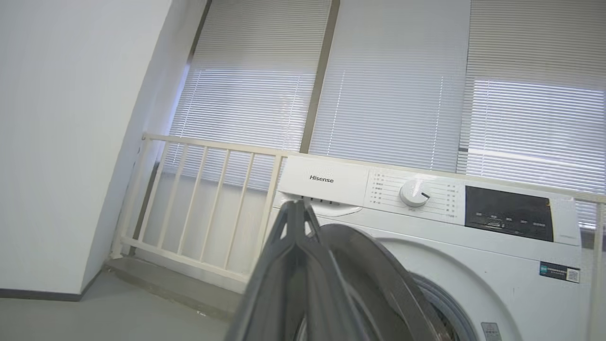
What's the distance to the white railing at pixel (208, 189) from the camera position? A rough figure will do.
5 feet

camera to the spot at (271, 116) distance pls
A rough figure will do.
5 feet

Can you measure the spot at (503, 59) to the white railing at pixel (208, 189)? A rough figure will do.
6 feet

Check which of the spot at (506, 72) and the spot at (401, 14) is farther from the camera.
the spot at (401, 14)

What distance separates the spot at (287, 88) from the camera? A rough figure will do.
5 feet

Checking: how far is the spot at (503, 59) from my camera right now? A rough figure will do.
4 feet

